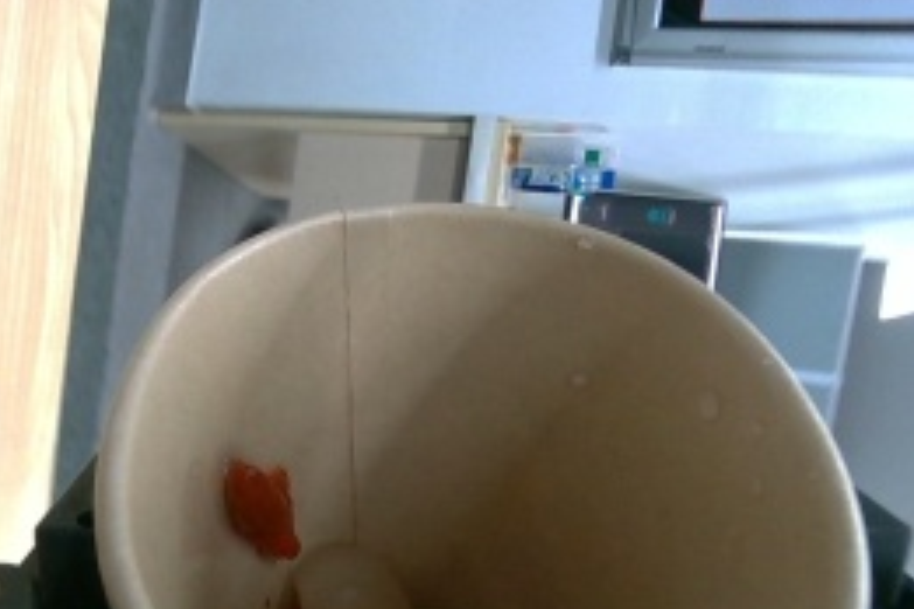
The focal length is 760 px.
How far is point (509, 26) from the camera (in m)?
1.405
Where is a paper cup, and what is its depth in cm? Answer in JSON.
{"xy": [534, 421], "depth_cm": 11.8}
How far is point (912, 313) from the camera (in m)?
1.996
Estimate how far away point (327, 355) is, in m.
0.108
